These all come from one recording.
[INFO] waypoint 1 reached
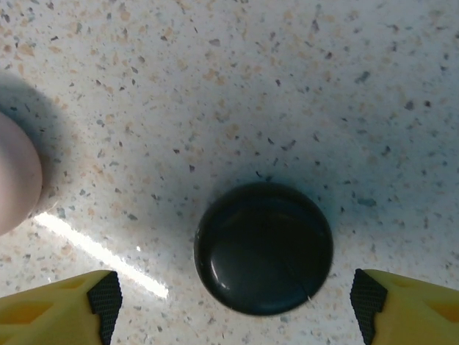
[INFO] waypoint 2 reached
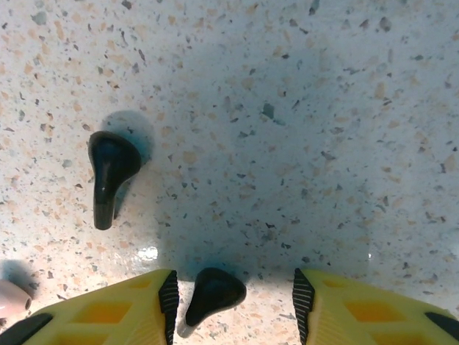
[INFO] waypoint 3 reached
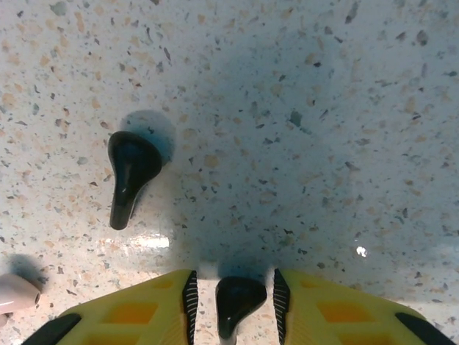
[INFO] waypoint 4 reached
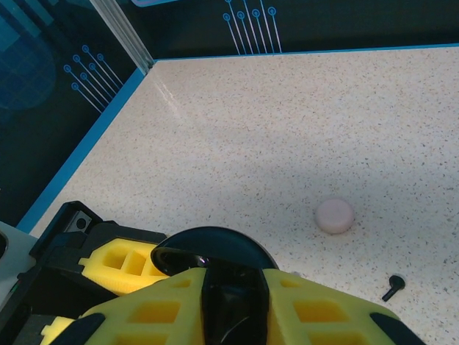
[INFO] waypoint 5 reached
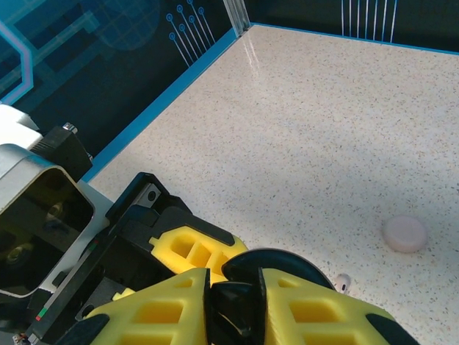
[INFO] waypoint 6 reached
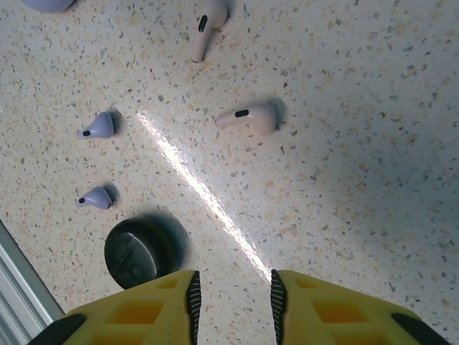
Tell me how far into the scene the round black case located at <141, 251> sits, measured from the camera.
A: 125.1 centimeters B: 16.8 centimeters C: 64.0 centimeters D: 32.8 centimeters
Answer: B: 16.8 centimeters
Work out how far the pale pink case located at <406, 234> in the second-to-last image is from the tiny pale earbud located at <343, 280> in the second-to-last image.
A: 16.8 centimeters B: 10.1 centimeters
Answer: B: 10.1 centimeters
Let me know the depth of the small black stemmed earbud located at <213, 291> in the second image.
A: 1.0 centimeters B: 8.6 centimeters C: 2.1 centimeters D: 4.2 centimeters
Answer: B: 8.6 centimeters
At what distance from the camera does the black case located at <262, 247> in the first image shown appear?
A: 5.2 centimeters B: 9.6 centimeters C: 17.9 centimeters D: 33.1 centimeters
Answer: B: 9.6 centimeters
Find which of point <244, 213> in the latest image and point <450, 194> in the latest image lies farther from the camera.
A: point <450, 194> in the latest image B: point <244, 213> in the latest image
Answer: B: point <244, 213> in the latest image
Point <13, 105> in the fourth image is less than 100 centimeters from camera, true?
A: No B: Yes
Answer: B: Yes
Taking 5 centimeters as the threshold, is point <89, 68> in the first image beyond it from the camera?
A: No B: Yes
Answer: B: Yes
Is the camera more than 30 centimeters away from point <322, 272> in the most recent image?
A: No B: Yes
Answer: A: No
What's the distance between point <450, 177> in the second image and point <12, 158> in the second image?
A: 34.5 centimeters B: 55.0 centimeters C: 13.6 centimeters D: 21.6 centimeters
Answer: C: 13.6 centimeters
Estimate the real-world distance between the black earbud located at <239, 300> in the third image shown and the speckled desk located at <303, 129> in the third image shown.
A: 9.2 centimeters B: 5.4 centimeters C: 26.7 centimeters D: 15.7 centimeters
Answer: B: 5.4 centimeters
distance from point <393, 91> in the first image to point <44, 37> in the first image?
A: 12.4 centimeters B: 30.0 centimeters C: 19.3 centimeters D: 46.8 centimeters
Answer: A: 12.4 centimeters
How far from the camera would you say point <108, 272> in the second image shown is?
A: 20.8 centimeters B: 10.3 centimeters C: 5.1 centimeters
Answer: B: 10.3 centimeters
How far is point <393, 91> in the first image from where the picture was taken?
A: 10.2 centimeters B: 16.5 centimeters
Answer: A: 10.2 centimeters
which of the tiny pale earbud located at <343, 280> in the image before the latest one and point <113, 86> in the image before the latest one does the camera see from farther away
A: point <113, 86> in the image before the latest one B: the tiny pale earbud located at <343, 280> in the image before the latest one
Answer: A: point <113, 86> in the image before the latest one
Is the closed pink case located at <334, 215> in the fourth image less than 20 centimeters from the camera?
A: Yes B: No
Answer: B: No
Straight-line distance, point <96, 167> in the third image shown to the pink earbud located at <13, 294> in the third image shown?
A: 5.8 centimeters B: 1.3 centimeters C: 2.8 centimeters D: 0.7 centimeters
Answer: A: 5.8 centimeters
